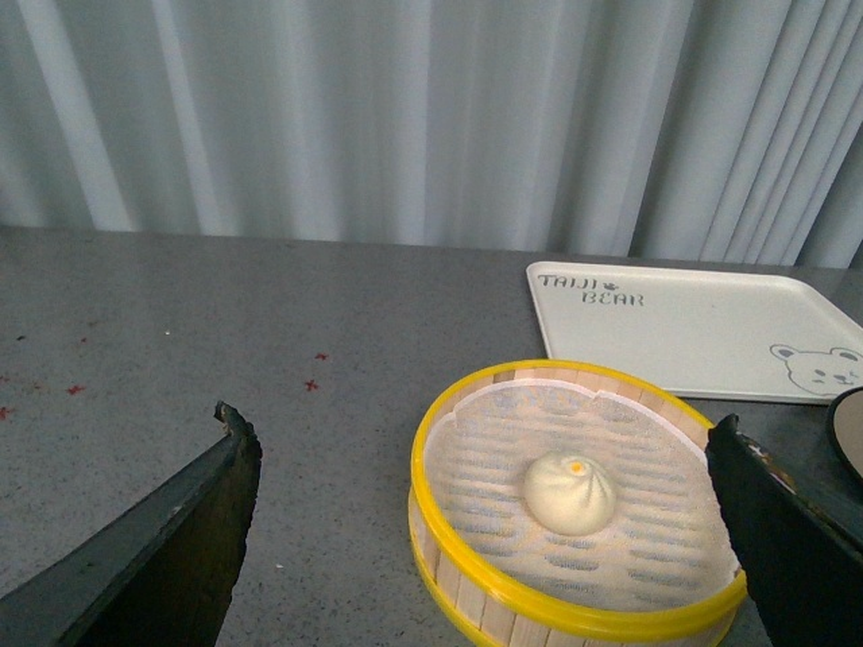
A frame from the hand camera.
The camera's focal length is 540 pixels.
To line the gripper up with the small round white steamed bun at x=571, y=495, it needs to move 7.8 cm to the right.
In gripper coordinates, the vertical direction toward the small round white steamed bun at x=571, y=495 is down.
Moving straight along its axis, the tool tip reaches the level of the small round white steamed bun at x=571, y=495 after 16.1 cm.
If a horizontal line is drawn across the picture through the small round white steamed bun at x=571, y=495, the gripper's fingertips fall above it.
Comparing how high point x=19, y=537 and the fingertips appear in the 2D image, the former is lower.
